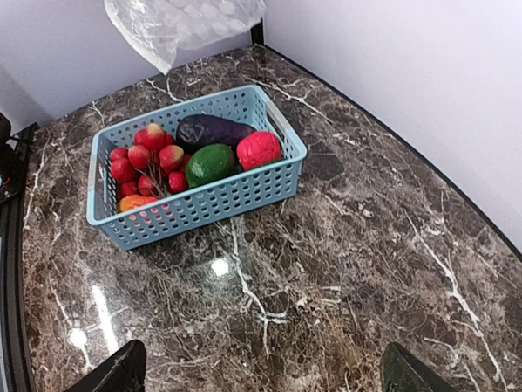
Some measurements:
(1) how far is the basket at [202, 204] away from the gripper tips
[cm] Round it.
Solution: approx 30 cm
